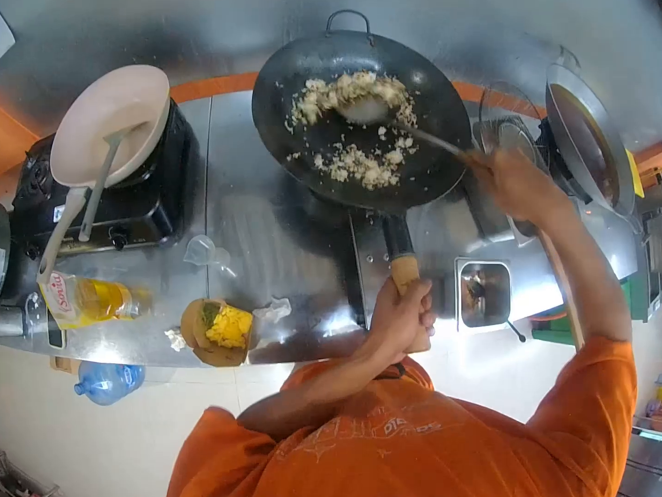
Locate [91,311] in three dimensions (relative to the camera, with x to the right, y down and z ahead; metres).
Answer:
(-0.457, 0.118, 0.385)

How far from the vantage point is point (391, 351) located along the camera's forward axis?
30.6 cm

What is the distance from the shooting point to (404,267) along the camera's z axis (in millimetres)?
362

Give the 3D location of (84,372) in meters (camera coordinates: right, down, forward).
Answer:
(-1.119, 0.564, 0.823)

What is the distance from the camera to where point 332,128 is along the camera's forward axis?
1.728ft

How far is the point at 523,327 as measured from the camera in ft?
4.927

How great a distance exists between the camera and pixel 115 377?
3.066 feet

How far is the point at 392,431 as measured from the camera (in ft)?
0.833

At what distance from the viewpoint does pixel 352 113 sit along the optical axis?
0.535 meters

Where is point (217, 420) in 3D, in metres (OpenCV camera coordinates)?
(-0.147, 0.227, 0.301)

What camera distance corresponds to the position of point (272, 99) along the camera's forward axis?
17.57 inches

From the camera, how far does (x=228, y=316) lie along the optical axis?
54.9 cm
